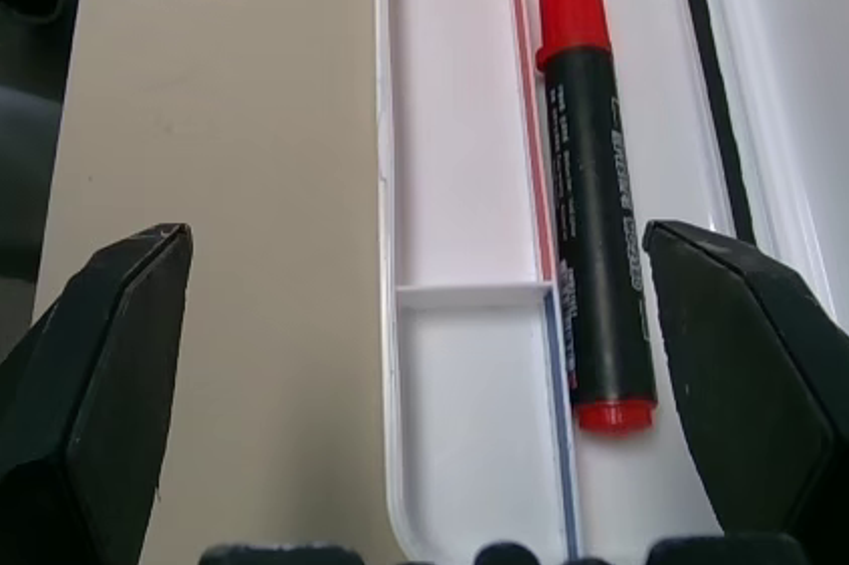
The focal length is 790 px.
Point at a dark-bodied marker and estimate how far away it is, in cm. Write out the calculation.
Position in the image: (596, 234)
Edge pixels: (554, 200), (628, 192)
Size in the image = √((628 − 554)² + (200 − 192)²) = 74 px
Actual size ≈ 1.7 cm
Distance = focal length × actual size ÷ size in the image = 790 × 1.7 ÷ 74 = 18.1 cm
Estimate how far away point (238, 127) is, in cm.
21.8
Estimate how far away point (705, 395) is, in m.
0.102
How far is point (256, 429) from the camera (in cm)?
18.5
